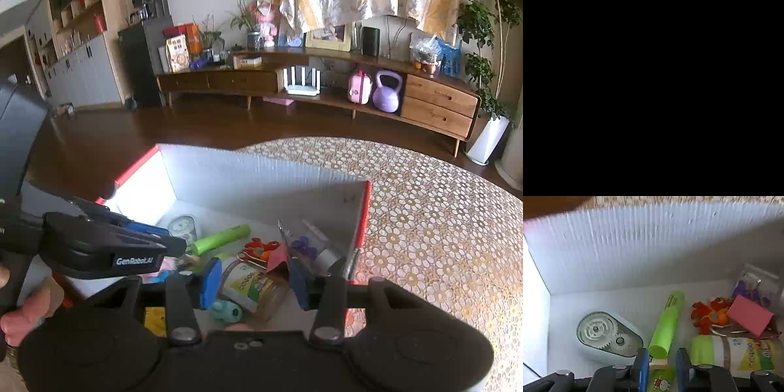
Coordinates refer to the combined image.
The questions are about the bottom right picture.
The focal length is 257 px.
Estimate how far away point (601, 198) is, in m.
0.378
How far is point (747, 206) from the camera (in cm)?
21.2
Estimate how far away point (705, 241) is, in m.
0.239
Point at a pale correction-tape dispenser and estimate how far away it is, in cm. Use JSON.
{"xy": [610, 339], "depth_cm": 22.6}
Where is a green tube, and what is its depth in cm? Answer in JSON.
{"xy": [666, 322], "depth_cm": 22.6}
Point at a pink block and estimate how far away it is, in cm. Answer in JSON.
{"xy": [750, 315], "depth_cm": 22.8}
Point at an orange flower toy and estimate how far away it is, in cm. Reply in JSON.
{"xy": [709, 313], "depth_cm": 25.4}
